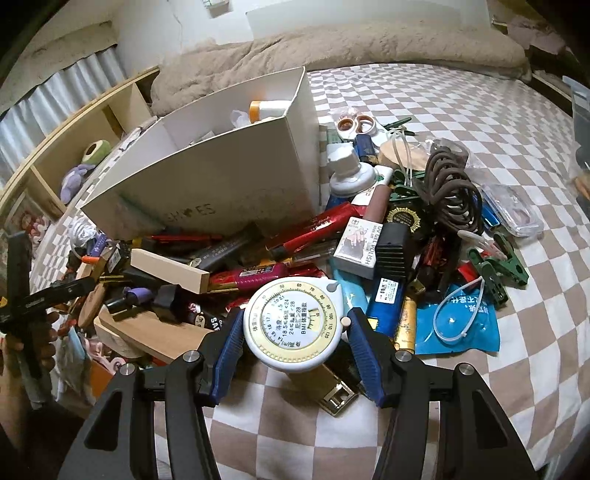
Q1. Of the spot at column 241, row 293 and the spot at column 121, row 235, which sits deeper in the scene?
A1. I'd go with the spot at column 121, row 235.

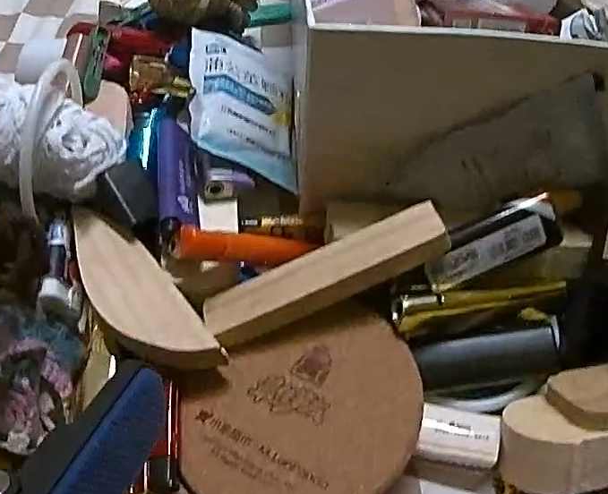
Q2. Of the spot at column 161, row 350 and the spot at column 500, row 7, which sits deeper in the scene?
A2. I'd go with the spot at column 500, row 7.

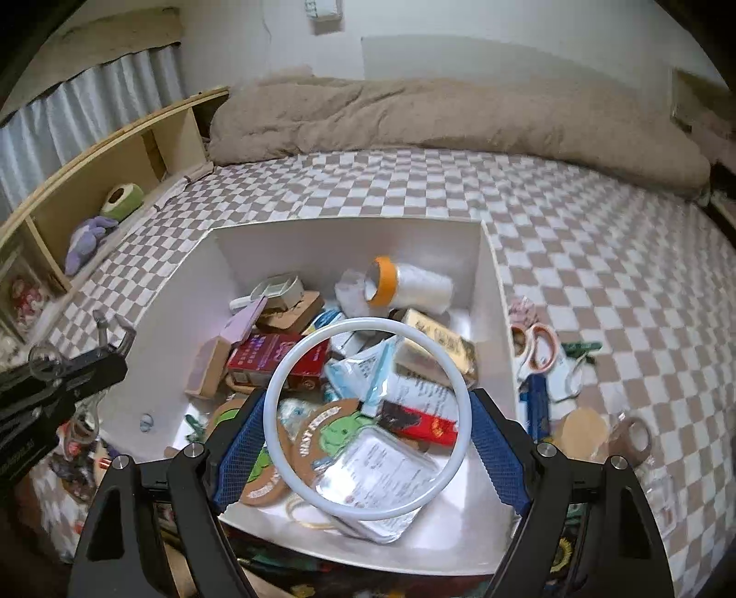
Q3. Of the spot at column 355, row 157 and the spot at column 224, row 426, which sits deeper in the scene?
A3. I'd go with the spot at column 355, row 157.

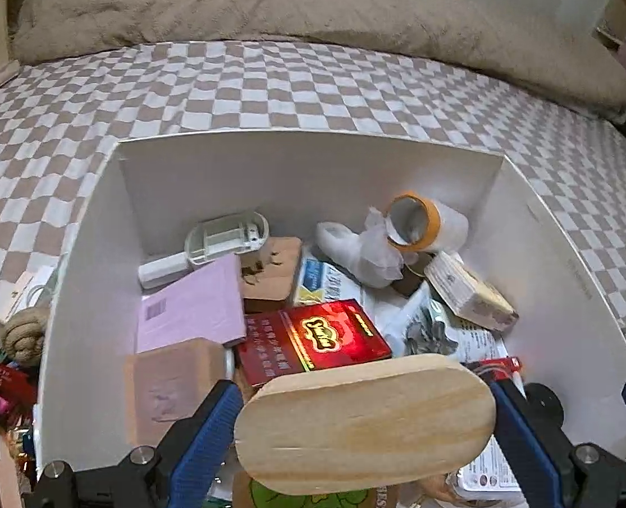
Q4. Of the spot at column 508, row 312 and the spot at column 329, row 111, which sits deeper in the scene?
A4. I'd go with the spot at column 329, row 111.

